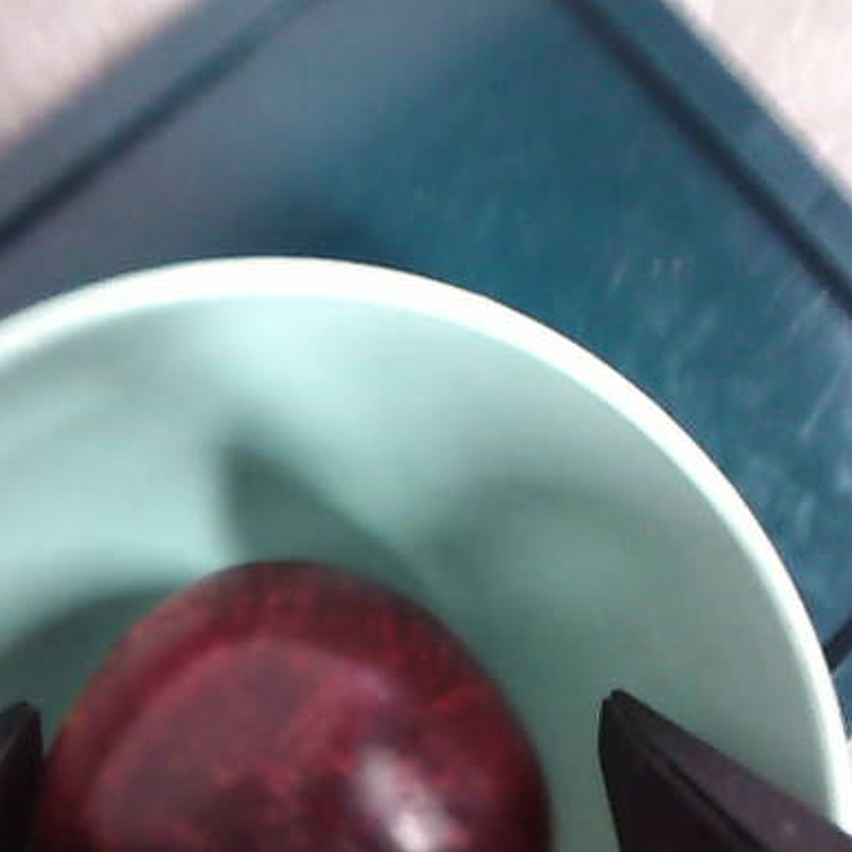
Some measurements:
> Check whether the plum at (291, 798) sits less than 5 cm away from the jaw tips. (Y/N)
Y.
